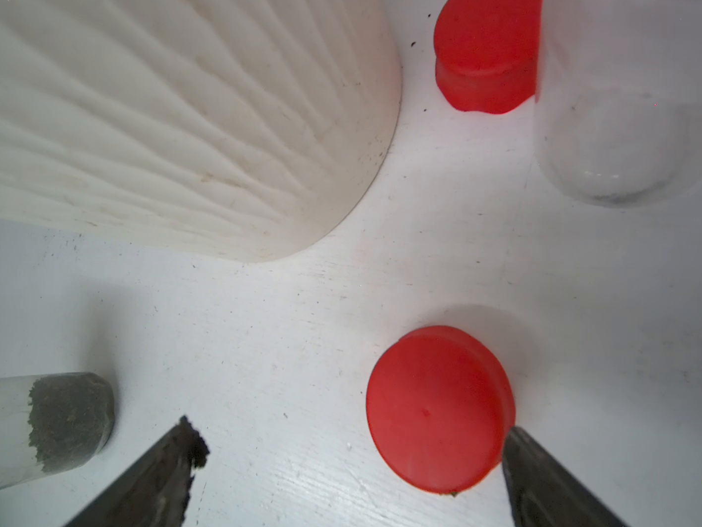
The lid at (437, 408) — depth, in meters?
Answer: 0.15 meters from the camera.
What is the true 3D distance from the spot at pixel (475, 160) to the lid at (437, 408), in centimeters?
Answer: ~13 centimeters
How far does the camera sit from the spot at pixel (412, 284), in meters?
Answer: That's 0.20 meters.
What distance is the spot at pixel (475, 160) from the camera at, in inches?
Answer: It's roughly 8 inches from the lens.
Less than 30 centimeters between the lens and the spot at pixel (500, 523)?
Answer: Yes
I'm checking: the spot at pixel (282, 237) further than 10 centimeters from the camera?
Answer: Yes
